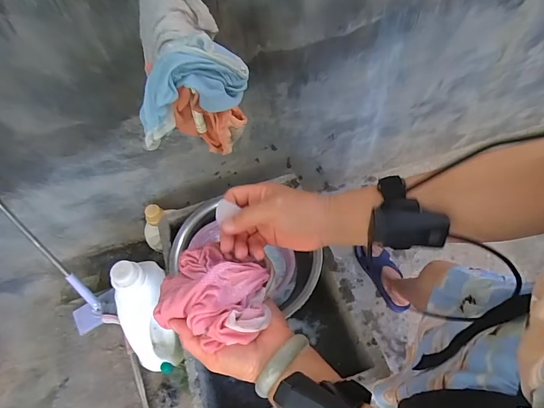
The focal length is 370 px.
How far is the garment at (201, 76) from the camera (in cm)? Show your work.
Endpoints: (140, 119), (246, 64)
Physical span: about 17.6 cm
Apparent span = sqrt((246 - 140)^2 + (119 - 64)^2) = 119 px
Distance from the camera = focal length * physical span / apparent span = 370 * 17.6 / 119 = 54.7 cm
